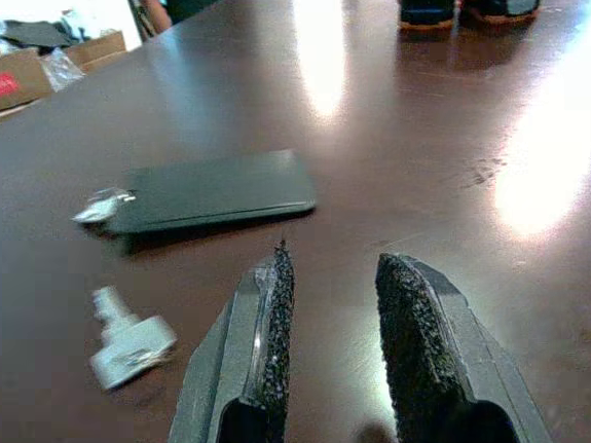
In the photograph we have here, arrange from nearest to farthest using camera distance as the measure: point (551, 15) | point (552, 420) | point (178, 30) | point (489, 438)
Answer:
point (489, 438)
point (552, 420)
point (551, 15)
point (178, 30)

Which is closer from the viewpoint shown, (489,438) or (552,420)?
(489,438)

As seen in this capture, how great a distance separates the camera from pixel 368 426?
0.414ft

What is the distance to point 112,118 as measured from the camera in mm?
346

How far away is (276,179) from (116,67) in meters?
0.344

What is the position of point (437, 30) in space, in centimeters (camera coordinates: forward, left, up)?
(41.9, -14.5, 19.5)

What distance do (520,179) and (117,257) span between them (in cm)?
20.6

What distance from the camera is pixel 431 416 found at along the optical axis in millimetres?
70

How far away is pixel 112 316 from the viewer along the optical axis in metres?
0.174

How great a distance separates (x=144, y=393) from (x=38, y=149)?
255 mm

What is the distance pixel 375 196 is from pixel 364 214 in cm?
1.5

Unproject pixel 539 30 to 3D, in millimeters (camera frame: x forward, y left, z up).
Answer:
(387, -230, 180)

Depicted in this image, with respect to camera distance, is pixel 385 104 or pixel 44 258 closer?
pixel 44 258

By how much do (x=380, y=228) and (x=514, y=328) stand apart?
0.071m

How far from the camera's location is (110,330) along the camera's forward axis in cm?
16.8

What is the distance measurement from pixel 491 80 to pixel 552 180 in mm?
131

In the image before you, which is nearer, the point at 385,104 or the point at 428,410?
the point at 428,410

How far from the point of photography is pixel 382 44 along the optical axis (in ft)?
1.336

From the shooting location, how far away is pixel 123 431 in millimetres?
137

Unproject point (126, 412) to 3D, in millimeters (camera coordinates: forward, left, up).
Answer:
(141, 58, -65)

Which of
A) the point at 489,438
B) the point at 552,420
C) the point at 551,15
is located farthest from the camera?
the point at 551,15

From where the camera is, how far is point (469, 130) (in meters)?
0.253

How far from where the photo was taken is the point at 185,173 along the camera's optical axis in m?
0.244
